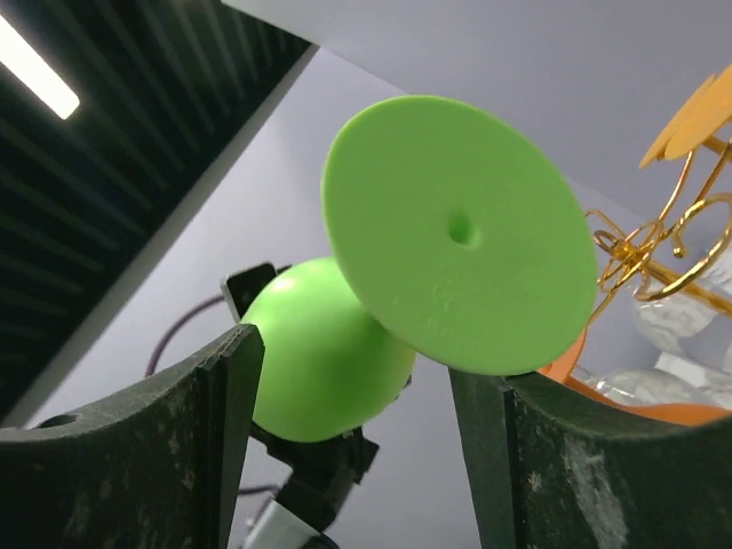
**Question:** How far does the surface at (440, 261) sit from the surface at (72, 415)? Tell me briefly.
**Answer:** About 7.5 centimetres apart.

**Question:** What's the camera's distance to the surface at (26, 387)? Tell me briefly.
**Answer:** Depth: 266.4 centimetres.

**Question:** Estimate, in the real 3D scene, the distance from the surface at (278, 124) to the surface at (279, 65). Tell me briefly.
**Answer:** Roughly 234.4 centimetres in a straight line.

